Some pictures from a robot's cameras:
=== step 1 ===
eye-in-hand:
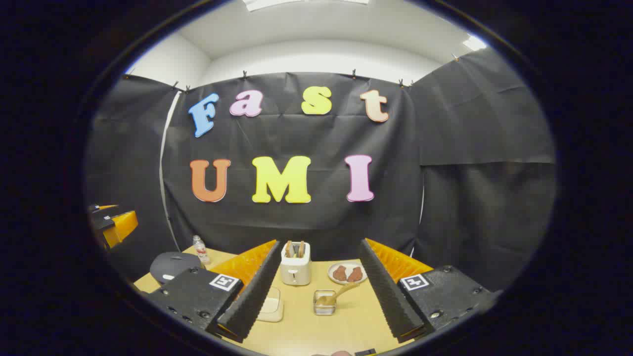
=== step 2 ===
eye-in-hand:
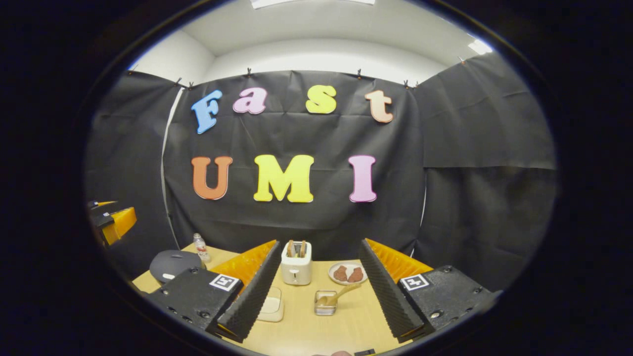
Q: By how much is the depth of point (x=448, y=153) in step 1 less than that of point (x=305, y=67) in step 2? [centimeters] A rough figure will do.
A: 23 cm
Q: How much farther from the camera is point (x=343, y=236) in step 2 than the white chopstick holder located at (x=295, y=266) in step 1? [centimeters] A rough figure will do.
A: 38 cm
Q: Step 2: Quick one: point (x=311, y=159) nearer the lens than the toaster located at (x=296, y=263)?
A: no
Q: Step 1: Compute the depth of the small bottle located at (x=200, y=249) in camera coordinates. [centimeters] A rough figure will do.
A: 55 cm
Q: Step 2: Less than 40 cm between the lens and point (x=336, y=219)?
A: no
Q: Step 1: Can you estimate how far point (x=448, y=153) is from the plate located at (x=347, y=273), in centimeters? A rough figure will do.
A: 91 cm
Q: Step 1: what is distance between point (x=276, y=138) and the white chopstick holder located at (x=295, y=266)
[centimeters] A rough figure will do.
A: 79 cm
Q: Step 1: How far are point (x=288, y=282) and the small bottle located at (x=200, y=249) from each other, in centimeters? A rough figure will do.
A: 47 cm
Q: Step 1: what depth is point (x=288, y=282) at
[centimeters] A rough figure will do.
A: 53 cm
